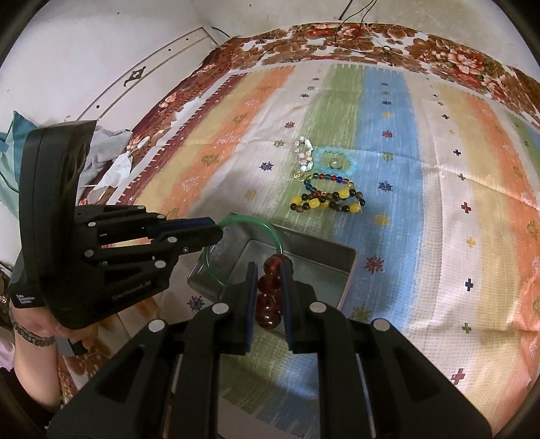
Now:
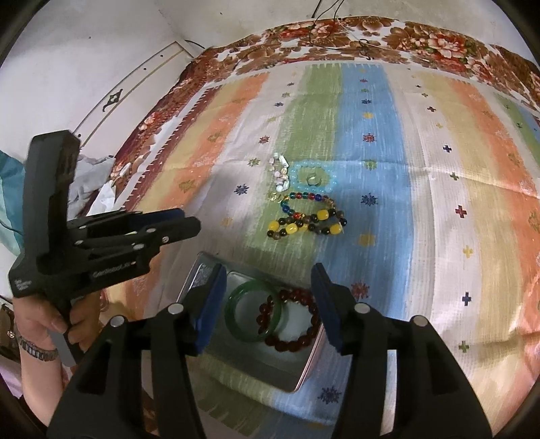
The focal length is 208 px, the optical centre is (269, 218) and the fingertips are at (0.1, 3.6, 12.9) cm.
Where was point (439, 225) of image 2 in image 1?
[446, 216]
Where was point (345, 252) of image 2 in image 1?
[362, 229]
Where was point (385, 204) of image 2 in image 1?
[399, 192]
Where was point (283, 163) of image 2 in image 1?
[308, 146]
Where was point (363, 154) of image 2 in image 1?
[381, 147]
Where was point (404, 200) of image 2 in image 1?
[416, 191]
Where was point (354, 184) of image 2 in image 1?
[372, 172]
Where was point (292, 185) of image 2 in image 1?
[315, 167]
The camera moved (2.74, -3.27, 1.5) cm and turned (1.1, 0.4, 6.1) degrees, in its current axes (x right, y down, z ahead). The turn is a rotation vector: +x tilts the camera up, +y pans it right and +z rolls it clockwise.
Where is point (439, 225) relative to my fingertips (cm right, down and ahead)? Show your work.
In image 1: (446, 216)
Lens distortion: too large to triangulate
Depth ≈ 19.2 cm
Right of the camera ≈ 20.9 cm
Down from the camera ≈ 0.8 cm
Offset = (right, down, depth) - fingertips = (20.9, 0.8, 19.2) - (0.1, 3.6, 12.9) = (20.8, -2.8, 6.3) cm
Between the fingers? no
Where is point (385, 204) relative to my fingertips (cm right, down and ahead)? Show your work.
In image 1: (399, 192)
Lens distortion: too large to triangulate
Depth ≈ 23.3 cm
Right of the camera ≈ 14.6 cm
Down from the camera ≈ -1.8 cm
Offset = (right, down, depth) - fingertips = (14.6, -1.8, 23.3) - (0.1, 3.6, 12.9) = (14.5, -5.4, 10.4) cm
Between the fingers? no
